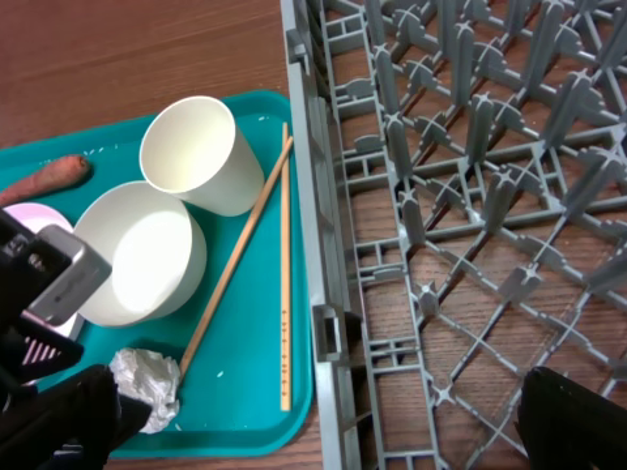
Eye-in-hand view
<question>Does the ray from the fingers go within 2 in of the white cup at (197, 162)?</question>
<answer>No</answer>
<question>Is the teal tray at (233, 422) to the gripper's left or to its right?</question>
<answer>Left</answer>
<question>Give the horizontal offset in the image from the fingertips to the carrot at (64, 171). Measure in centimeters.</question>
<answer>25.0 cm to the left</answer>
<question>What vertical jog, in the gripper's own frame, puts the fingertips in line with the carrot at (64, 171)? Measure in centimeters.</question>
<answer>4.5 cm down</answer>
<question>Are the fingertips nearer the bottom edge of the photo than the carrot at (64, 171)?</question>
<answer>Yes</answer>
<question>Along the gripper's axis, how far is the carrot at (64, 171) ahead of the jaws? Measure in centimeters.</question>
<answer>Roughly 32.7 cm</answer>
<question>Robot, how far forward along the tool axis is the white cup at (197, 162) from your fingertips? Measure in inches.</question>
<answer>Roughly 10.4 in</answer>
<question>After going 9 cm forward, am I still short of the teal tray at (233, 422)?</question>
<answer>Yes</answer>
